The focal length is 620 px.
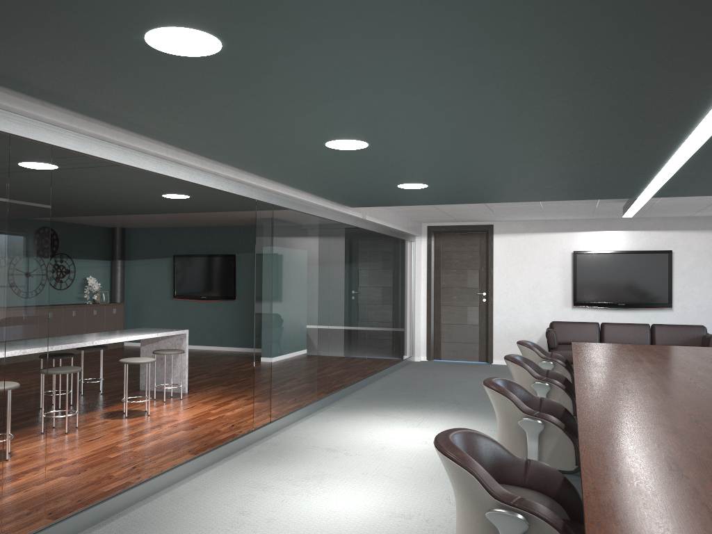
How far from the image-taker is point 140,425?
5.30 m

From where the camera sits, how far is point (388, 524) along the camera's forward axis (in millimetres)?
3175

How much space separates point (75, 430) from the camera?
16.7ft

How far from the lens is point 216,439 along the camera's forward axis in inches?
191

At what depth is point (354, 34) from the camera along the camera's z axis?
1.95 m

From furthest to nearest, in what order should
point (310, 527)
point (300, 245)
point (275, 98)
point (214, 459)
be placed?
1. point (300, 245)
2. point (214, 459)
3. point (310, 527)
4. point (275, 98)

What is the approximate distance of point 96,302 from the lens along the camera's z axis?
11084 millimetres

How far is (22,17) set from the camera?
6.06ft

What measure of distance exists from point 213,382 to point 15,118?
5.26 m

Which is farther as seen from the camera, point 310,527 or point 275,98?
point 310,527

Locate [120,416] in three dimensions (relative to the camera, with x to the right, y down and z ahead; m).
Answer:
(-2.15, 1.36, 5.64)

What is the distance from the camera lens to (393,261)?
862 cm

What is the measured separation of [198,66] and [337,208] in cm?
401

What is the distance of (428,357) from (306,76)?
7.84 m

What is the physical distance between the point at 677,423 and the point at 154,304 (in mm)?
10356

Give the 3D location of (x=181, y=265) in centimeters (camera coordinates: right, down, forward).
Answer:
(-316, -3, 1119)

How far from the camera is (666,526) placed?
1.38 metres

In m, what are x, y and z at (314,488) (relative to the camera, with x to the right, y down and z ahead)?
(-0.25, 1.34, 3.72)

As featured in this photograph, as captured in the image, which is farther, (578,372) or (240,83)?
(578,372)

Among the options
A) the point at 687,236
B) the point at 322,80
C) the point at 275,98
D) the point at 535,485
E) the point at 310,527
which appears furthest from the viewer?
the point at 687,236

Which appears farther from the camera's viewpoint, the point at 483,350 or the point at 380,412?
the point at 483,350

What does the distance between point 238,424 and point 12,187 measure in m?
3.20

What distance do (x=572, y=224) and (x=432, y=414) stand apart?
459cm
